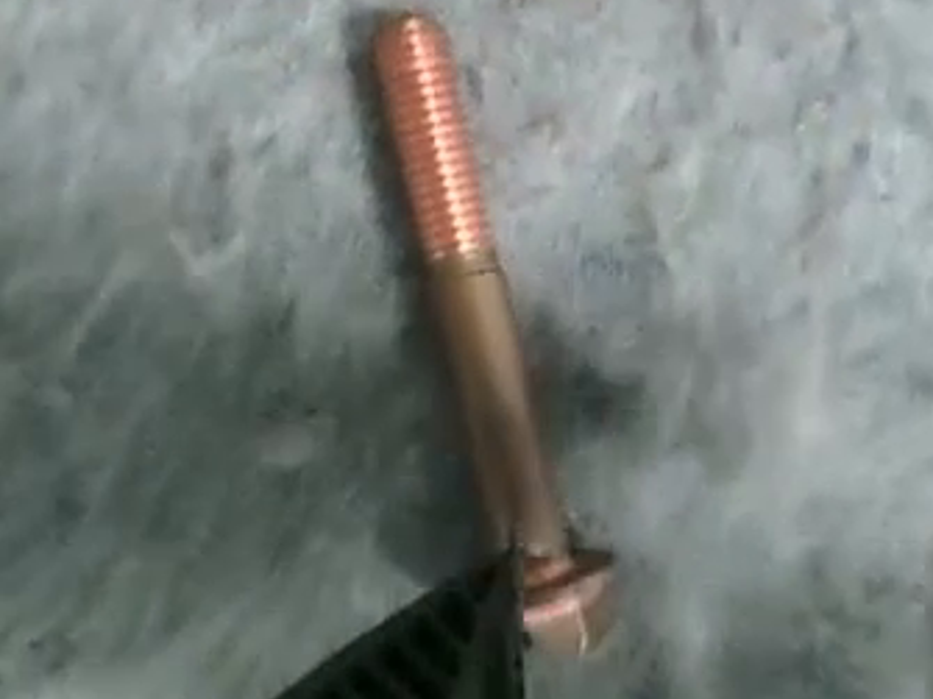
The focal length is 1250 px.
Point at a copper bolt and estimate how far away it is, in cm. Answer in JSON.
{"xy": [416, 68], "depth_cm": 14.1}
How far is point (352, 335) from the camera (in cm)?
14.9
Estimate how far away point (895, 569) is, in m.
0.160
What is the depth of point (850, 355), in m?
0.157
